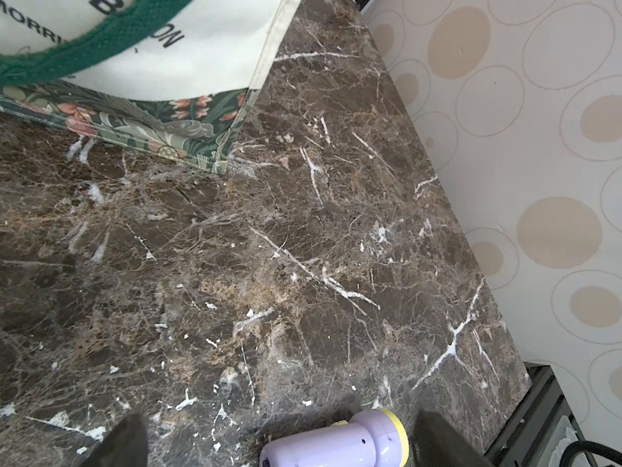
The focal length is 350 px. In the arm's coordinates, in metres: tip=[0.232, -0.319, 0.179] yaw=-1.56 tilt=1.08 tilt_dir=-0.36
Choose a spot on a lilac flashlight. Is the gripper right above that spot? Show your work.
Lilac flashlight: pixel (309, 462)
Where the gripper would land: (127, 437)
Gap right in the picture ≈ 0.115 m
Gap up in the picture ≈ -0.014 m
Picture right, in the arm's axes = (cos(yaw), sin(yaw)) = (cos(-1.56), sin(-1.56)) = (0.011, -1.000)
Picture up, in the arm's axes = (-sin(yaw), cos(yaw)) = (1.000, 0.011)
Move = gap right · picture right + gap up · picture up = 0.115 · (0.011, -1.000) + (-0.014) · (1.000, 0.011) = (-0.013, -0.115) m
Goal = tip + move = (0.232, -0.319) + (-0.013, -0.115) = (0.219, -0.434) m
Length of the move = √((-0.013)² + (-0.115)²) = 0.116 m
Lined up (within 0.02 m)? 0.116 ≥ 0.02, so no
